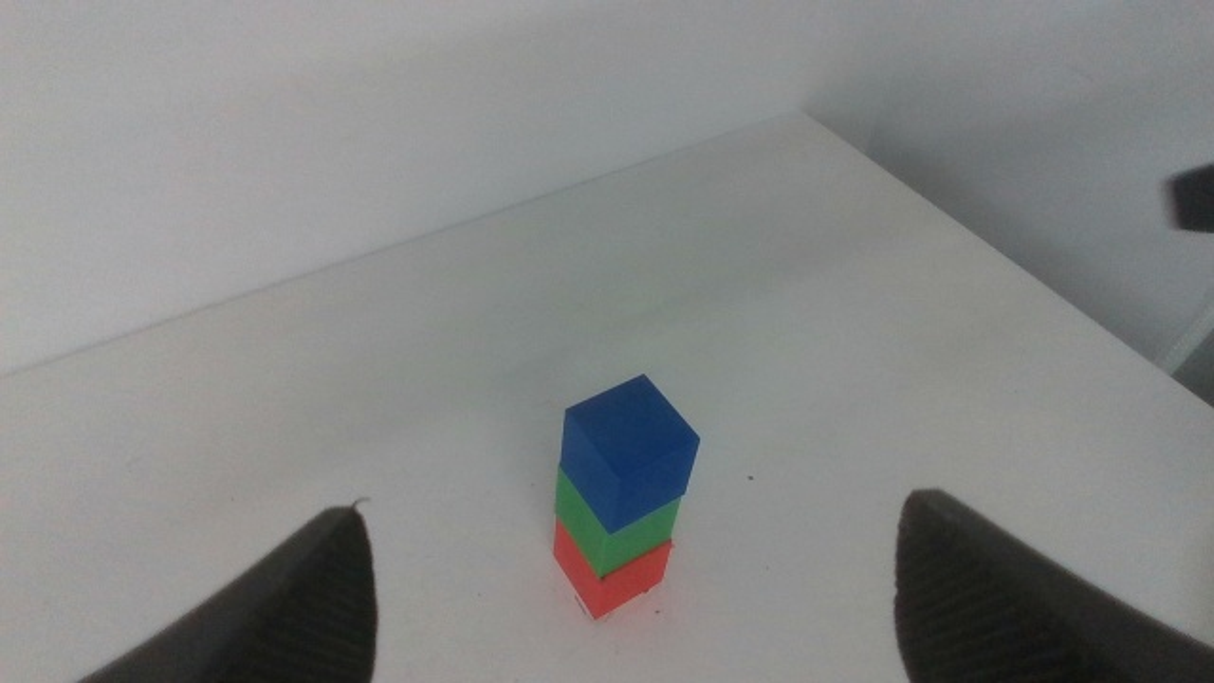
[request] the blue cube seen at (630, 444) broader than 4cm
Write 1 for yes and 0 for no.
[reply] 1
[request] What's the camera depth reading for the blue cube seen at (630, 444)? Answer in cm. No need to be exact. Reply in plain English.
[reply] The blue cube seen at (630, 444) lies at roughly 42cm from the camera.
